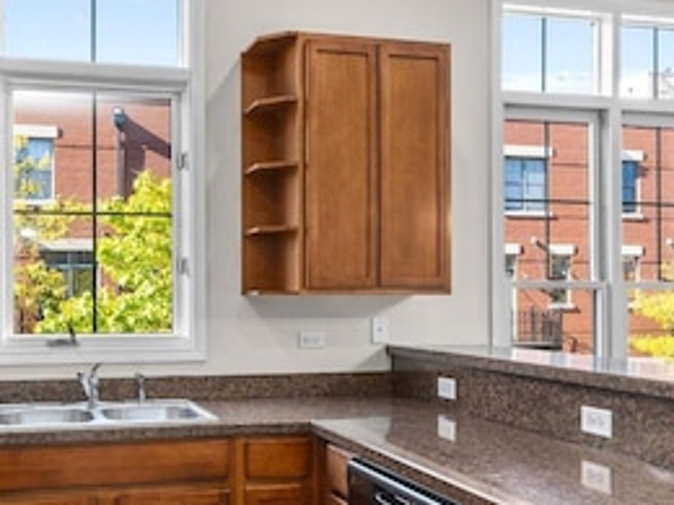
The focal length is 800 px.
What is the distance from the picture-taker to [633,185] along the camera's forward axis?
4427mm

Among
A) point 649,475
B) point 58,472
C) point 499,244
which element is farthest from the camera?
point 499,244

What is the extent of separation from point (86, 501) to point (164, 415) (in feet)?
1.77

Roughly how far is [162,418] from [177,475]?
34 centimetres

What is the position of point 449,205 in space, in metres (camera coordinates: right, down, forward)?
(0.45, -0.19, 3.54)

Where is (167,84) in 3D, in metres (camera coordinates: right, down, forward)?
(-0.75, -0.72, 3.44)

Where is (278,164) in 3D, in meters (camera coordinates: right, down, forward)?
(-0.26, -0.36, 3.32)

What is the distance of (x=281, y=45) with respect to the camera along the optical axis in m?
3.42

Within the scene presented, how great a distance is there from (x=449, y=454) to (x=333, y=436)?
522mm

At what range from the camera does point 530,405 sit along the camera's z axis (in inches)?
106

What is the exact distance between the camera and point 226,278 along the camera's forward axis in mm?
3476

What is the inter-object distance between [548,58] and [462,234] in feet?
3.41

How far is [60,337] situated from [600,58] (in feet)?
9.87

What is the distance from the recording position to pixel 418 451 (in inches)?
91.3

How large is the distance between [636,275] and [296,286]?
2012 mm

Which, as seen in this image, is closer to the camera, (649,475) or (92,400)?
(649,475)

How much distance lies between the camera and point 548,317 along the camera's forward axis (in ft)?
13.7

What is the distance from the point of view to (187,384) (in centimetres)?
335

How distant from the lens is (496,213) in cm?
402

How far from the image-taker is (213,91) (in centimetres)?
349

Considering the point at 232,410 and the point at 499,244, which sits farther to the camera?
the point at 499,244

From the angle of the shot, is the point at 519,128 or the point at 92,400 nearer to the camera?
the point at 92,400

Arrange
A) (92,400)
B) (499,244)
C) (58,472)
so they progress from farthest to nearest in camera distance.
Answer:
(499,244) → (92,400) → (58,472)
